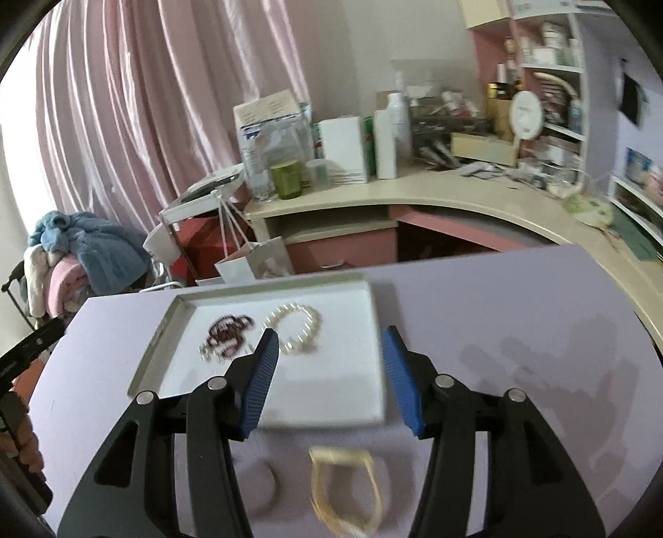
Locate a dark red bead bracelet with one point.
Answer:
(226, 331)

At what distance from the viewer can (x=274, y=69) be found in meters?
0.724

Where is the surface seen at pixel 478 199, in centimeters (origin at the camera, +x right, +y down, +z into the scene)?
(34.8, -16.5, 51.7)

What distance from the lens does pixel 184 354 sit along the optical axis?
291 millimetres

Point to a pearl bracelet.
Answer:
(296, 326)

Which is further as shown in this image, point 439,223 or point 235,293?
point 439,223

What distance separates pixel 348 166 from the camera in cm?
66.0

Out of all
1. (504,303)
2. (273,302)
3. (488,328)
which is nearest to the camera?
(488,328)

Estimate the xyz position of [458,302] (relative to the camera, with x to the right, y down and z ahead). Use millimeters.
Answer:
(156, 41, 285)

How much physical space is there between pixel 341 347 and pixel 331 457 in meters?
0.132

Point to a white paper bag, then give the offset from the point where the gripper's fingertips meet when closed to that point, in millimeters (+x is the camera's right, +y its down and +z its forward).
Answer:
[252, 262], offset (-200, -52, 503)

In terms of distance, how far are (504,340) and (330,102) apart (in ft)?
3.085

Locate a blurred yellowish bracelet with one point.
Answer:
(343, 484)

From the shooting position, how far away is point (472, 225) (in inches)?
21.05

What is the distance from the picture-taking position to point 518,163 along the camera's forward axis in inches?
23.84

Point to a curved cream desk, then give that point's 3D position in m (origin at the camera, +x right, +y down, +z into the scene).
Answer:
(414, 194), at (0.204, -0.183, 0.585)

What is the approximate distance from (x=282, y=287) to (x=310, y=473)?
235 mm

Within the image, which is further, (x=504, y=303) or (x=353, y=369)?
(x=504, y=303)

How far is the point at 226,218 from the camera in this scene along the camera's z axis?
62.3 centimetres

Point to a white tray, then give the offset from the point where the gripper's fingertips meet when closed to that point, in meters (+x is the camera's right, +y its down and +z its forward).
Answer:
[323,392], offset (-0.008, 0.084, 0.098)

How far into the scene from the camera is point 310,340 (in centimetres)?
28.2

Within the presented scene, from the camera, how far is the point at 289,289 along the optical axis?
13.39 inches

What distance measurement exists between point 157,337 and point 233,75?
0.950 metres
